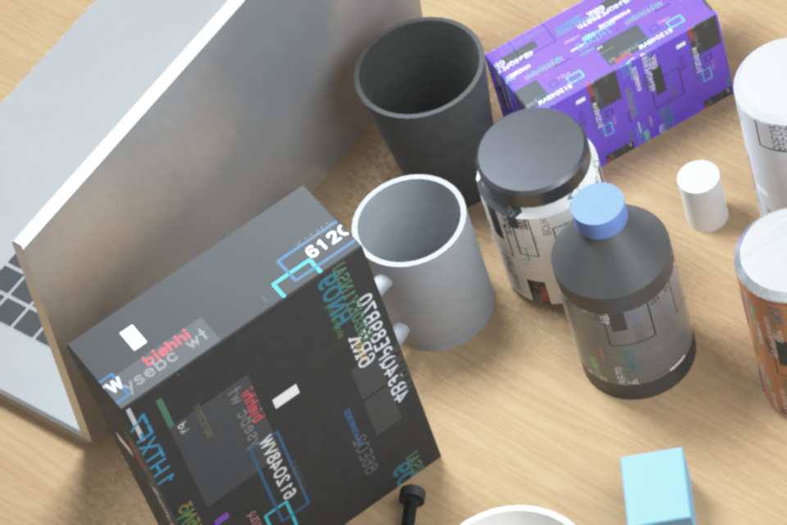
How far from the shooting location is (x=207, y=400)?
5.584 ft

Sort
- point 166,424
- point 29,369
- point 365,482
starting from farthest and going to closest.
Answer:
1. point 29,369
2. point 365,482
3. point 166,424

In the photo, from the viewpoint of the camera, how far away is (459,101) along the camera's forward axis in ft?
6.166

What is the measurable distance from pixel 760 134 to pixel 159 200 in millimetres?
347

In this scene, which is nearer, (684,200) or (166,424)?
(166,424)

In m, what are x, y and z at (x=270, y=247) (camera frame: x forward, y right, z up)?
(1.712, -0.066, 0.008)

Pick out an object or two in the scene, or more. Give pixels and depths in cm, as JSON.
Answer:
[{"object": "cylinder", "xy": [702, 196], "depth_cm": 188.4}]

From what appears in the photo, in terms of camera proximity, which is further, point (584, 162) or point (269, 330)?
point (584, 162)

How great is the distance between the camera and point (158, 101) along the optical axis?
1779 mm

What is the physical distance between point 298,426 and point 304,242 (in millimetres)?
113

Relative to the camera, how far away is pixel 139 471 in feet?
5.765

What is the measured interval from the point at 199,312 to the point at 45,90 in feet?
1.442

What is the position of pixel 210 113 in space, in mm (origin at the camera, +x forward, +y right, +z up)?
(1837, -106, 86)

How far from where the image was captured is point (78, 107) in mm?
2076

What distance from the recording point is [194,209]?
1.876m

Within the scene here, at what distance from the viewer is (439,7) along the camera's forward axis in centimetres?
207.4

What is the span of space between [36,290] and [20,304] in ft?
0.714

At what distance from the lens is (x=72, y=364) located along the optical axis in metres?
1.839
